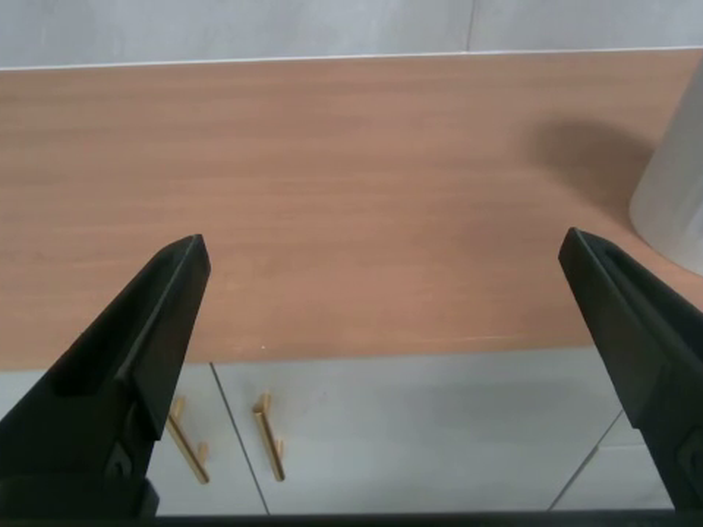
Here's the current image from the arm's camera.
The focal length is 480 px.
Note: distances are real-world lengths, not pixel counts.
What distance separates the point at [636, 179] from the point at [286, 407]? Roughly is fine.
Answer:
About 46cm apart.
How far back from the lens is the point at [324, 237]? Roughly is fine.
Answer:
The depth is 46cm.
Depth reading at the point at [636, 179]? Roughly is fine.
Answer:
Roughly 53cm.
